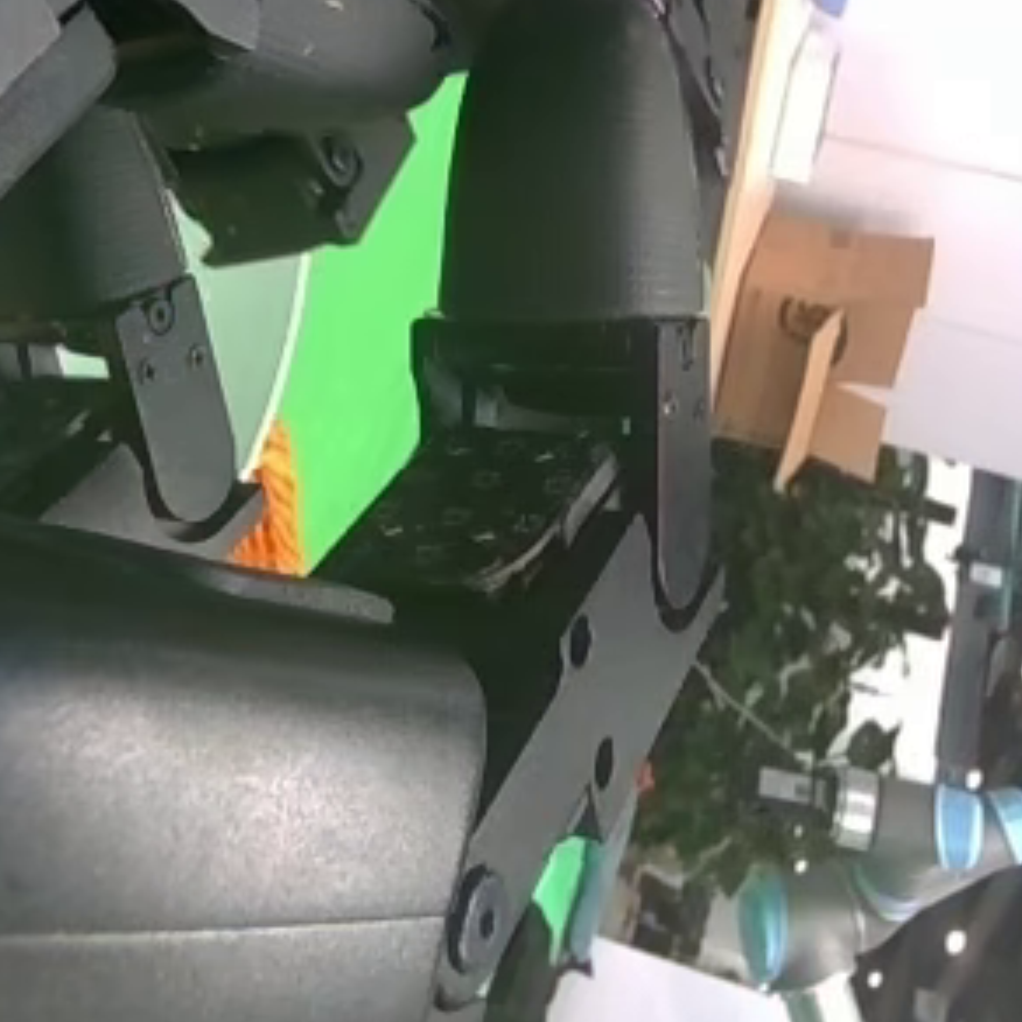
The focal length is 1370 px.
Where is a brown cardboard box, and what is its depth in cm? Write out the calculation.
Position in the image: (831, 295)
Edge pixels: (790, 480), (845, 234)
Span in pixels = √((845 − 790)² + (480 − 234)²) = 252 px
True span ≈ 45.9 cm
Depth = focal length × true span ÷ span in pixels = 1370 × 45.9 ÷ 252 = 249.5 cm
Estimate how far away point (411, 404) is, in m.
0.83
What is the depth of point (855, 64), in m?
2.41
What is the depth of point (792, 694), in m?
4.38
